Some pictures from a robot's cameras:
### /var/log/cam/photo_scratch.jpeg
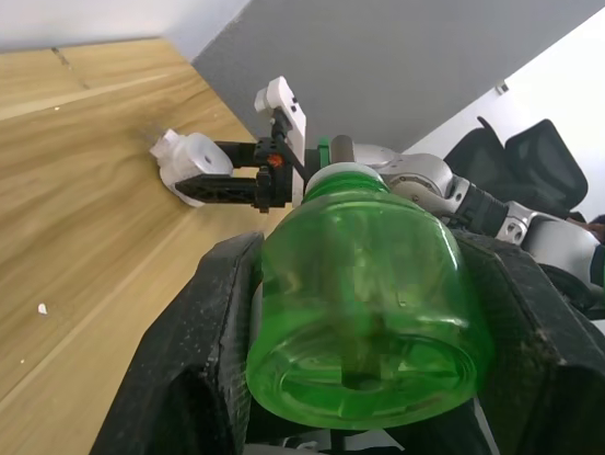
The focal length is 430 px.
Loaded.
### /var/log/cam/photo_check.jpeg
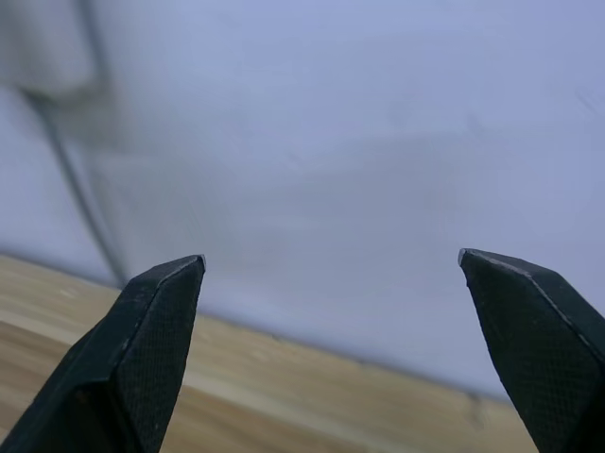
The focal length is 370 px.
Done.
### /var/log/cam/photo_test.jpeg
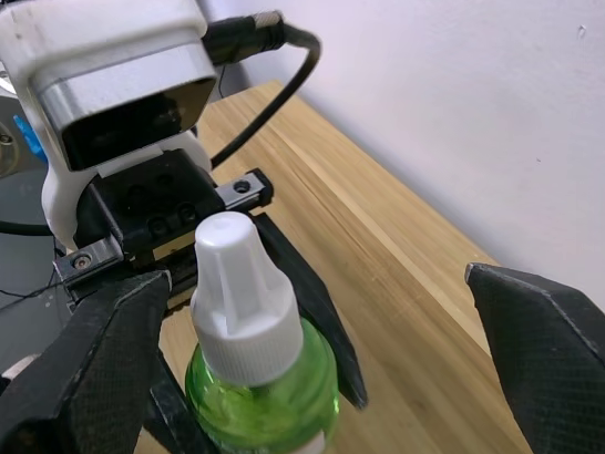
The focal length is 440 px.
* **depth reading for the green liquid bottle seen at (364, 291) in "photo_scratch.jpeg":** 6.6 cm
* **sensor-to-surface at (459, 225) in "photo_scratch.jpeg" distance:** 36.6 cm
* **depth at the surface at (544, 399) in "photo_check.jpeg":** 6.7 cm
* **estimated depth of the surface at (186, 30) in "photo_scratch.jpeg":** 63.4 cm
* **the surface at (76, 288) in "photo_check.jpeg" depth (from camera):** 29.9 cm
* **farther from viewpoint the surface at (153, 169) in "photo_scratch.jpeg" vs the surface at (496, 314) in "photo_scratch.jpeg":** the surface at (153, 169) in "photo_scratch.jpeg"
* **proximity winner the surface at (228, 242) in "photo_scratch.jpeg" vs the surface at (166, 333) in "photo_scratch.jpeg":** the surface at (166, 333) in "photo_scratch.jpeg"
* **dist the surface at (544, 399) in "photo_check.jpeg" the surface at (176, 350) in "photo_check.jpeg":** 7.2 cm
